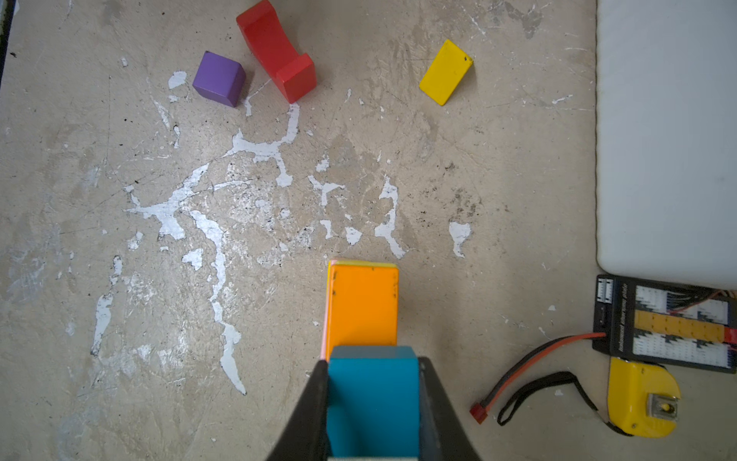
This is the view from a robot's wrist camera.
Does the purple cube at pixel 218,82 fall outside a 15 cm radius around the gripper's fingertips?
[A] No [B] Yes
B

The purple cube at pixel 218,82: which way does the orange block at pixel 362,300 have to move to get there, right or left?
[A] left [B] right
A

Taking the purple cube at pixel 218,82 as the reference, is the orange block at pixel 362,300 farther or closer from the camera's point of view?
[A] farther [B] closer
B

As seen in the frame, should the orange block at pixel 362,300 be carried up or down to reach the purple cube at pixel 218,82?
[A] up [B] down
A

